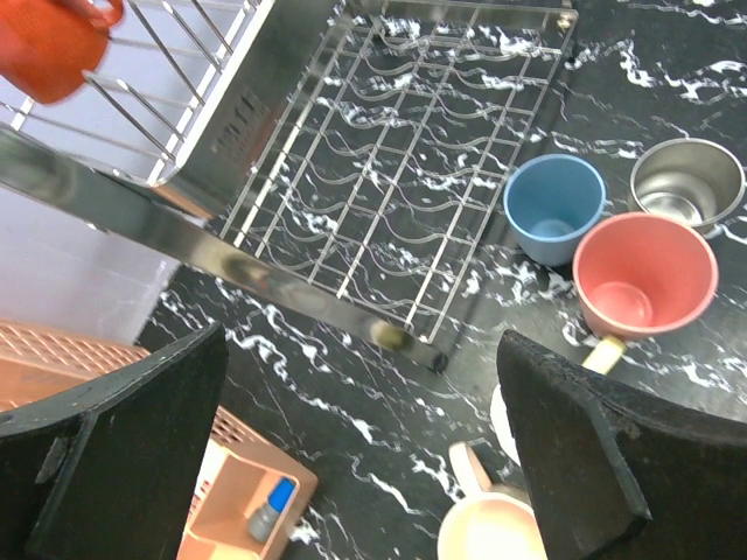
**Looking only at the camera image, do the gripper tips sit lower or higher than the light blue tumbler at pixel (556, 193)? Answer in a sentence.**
In the camera image, the gripper tips appear lower than the light blue tumbler at pixel (556, 193).

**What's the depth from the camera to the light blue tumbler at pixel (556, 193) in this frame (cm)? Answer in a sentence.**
That's 41.7 cm.

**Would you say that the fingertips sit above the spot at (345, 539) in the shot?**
Yes.

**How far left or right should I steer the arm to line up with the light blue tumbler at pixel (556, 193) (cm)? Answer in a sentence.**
My estimate is 17.5 cm right.

